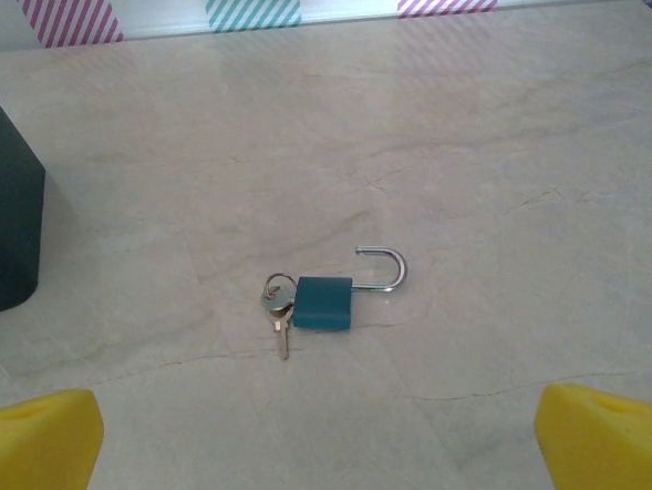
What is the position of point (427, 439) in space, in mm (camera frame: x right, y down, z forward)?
(37, 70, 158)

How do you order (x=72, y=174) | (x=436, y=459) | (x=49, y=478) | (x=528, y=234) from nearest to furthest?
(x=49, y=478) → (x=436, y=459) → (x=528, y=234) → (x=72, y=174)

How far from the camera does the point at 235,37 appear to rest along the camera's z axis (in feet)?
1.297

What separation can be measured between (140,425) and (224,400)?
34 millimetres

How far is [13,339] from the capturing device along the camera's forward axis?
0.198 metres

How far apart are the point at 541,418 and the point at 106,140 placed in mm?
311

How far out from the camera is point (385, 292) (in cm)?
20.1

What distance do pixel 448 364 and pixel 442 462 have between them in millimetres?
38

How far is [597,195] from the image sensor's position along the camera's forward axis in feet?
0.760

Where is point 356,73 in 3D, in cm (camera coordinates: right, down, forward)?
(2.4, -13.1, 33.4)

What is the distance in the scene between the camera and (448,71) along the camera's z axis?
326 mm

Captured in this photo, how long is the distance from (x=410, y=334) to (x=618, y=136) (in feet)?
0.614

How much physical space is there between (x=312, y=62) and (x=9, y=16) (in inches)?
12.01

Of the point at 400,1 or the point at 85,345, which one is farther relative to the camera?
the point at 400,1

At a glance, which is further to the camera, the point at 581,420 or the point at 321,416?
the point at 321,416

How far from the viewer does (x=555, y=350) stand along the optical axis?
17.7 cm

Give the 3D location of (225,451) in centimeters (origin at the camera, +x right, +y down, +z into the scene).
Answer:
(-3.7, 7.7, 15.9)

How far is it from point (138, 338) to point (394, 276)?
0.121 metres

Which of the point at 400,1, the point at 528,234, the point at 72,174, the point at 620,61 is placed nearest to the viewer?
the point at 528,234

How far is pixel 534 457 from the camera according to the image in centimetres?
15.1

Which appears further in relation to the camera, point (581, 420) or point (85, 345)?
point (85, 345)

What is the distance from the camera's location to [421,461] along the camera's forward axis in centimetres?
15.3

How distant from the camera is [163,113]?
319 mm
